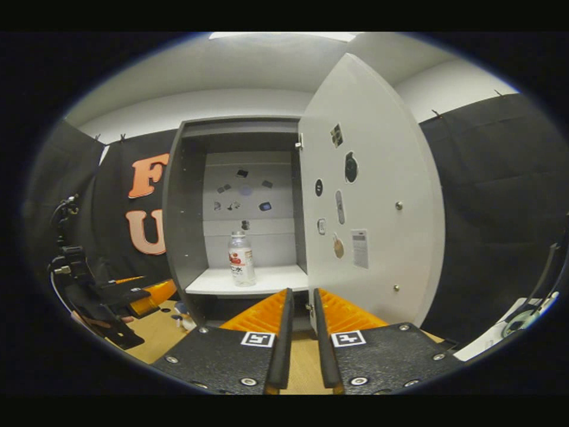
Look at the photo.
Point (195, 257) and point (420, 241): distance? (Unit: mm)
My estimate is 680 mm.
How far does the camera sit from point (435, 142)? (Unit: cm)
Estimated at 87.6 cm.
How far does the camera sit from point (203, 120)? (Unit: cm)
I'd say 50.8 cm.
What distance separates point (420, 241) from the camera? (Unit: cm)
The depth is 10.7 cm.
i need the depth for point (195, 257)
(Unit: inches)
24.2 in.
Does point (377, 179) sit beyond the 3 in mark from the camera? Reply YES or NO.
YES.
